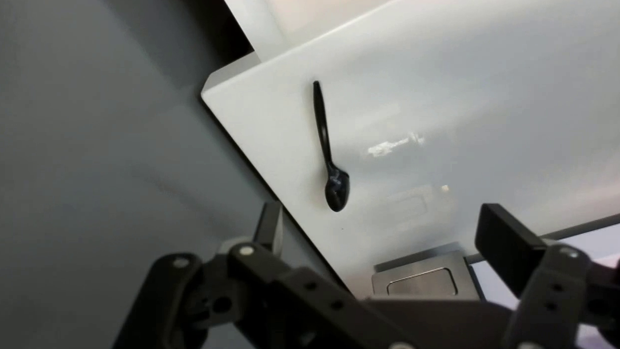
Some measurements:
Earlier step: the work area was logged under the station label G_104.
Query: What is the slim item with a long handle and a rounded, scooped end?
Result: A spoon
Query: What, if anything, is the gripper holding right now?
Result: The gripper isn't holding anything.
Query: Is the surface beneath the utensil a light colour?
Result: Yes, it is.
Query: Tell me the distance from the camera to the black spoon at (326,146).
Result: 31.9cm.
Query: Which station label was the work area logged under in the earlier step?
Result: G_104
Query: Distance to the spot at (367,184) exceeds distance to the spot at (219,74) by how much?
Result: 5.4cm.
